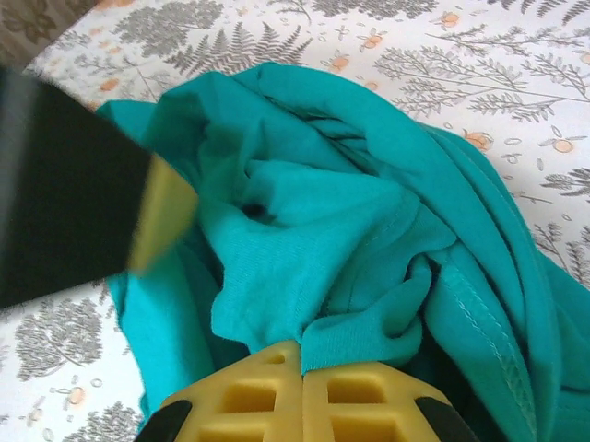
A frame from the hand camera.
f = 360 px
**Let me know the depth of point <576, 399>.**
~12.2 cm

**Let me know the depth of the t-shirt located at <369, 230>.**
~10.1 cm

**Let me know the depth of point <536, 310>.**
~10.3 cm

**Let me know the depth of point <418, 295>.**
~9.9 cm

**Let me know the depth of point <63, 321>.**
~23.6 cm

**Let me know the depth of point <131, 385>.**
~20.1 cm

